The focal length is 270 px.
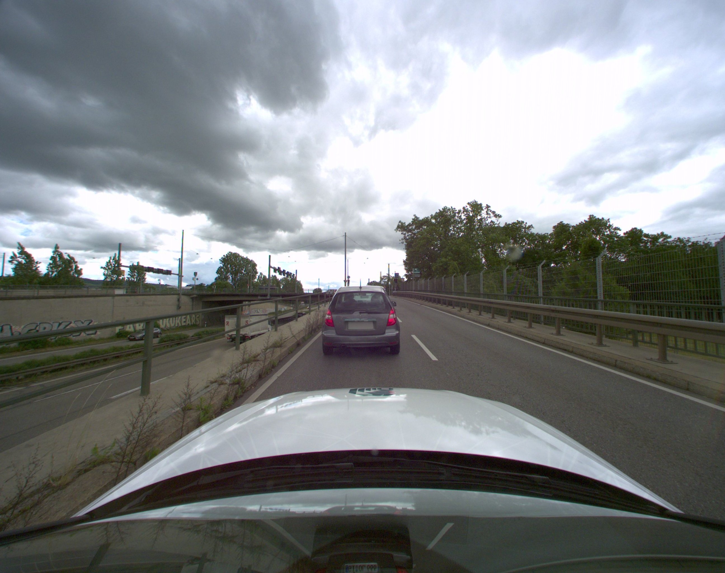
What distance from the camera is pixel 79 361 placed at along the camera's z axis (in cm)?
1826

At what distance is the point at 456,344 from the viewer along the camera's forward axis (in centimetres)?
719

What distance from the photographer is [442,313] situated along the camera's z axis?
15064 millimetres

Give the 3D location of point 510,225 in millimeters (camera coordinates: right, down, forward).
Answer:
(30202, -12287, 57241)

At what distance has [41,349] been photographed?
27871 mm

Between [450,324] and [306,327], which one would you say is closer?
[306,327]

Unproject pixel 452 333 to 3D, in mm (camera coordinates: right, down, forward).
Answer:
(2826, 1576, 8984)

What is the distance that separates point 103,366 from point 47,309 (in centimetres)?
1863

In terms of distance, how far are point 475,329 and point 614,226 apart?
6867cm

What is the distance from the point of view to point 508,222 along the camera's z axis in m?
58.9

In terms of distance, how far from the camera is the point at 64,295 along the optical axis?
36721 millimetres

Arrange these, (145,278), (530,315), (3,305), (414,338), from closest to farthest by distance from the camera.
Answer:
(414,338)
(530,315)
(3,305)
(145,278)

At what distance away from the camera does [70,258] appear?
42.5 meters

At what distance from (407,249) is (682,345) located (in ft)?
129

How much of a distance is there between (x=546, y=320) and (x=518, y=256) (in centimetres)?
5190

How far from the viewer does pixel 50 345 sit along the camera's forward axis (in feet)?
94.4

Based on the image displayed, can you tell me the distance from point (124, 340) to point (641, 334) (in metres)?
48.3

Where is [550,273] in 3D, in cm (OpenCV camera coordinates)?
(621, -38, 924)

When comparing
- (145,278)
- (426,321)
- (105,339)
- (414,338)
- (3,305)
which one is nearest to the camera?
(414,338)

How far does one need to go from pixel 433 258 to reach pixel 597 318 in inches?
1250

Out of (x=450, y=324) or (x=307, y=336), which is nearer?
(x=307, y=336)

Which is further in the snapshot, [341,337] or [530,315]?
[530,315]

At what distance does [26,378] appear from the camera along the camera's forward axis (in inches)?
611
